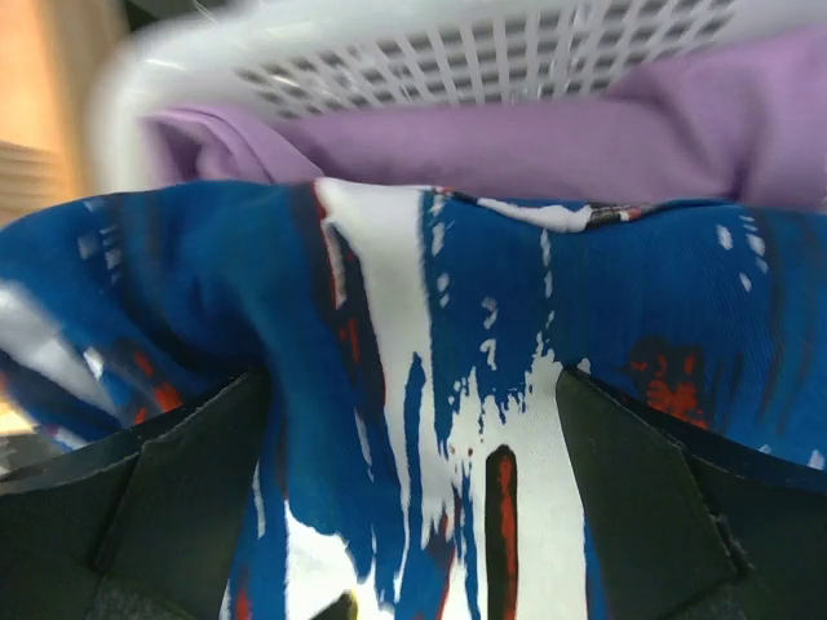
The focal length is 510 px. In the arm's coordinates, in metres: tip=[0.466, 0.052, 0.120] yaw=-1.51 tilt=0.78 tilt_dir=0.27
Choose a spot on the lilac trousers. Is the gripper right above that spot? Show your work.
Lilac trousers: pixel (517, 129)
Going straight down, the gripper lands at: (412, 381)
Offset right in the picture ≈ 0.029 m
Offset up in the picture ≈ 0.079 m
Picture right, in the arm's axes = (cos(yaw), sin(yaw)) = (cos(-1.51), sin(-1.51)) = (0.061, -0.998)
Picture up, in the arm's axes = (-sin(yaw), cos(yaw)) = (0.998, 0.061)
Move = offset right * picture right + offset up * picture up = 0.029 * (0.061, -0.998) + 0.079 * (0.998, 0.061) = (0.081, -0.024) m
Target = tip + move = (0.466, 0.052) + (0.081, -0.024) = (0.547, 0.028) m
Distance to move = sqrt(0.081^2 + (-0.024)^2) = 0.084 m
Lined up (within 0.02 m)? 0.084 >= 0.02, so no
